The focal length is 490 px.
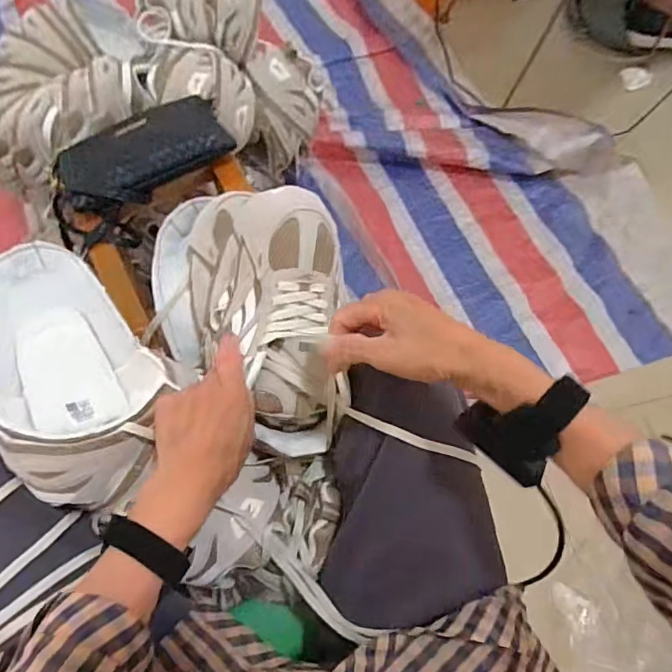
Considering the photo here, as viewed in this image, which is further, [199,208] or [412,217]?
[412,217]

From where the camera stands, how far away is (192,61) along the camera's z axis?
74.9cm

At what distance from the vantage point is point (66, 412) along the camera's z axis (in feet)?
1.49

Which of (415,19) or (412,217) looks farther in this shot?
(415,19)

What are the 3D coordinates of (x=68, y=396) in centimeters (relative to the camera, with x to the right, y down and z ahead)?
(-25.9, 6.0, 46.3)

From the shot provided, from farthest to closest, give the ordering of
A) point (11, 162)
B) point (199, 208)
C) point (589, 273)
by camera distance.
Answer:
1. point (589, 273)
2. point (11, 162)
3. point (199, 208)

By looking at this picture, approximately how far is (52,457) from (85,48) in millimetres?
693

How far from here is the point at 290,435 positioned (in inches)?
17.79

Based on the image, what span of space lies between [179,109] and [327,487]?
0.51m

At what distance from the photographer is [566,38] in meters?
1.24

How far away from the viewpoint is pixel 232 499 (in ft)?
1.41

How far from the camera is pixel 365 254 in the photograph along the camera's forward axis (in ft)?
3.22

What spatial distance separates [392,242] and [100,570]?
2.666 ft

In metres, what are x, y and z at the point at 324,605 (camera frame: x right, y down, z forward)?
(-0.011, 0.242, 0.419)

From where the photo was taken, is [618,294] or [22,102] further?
[618,294]

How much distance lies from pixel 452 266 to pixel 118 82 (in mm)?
631

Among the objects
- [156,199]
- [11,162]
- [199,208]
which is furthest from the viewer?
[11,162]

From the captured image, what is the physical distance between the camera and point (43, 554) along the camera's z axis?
37.7cm

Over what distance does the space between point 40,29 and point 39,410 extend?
2.090 feet

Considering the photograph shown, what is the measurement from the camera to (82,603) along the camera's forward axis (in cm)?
28.7

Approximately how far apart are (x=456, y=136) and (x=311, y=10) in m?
0.52

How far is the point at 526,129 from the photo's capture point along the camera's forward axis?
1062 mm

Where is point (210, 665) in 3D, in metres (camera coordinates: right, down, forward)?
(-0.106, 0.278, 0.386)
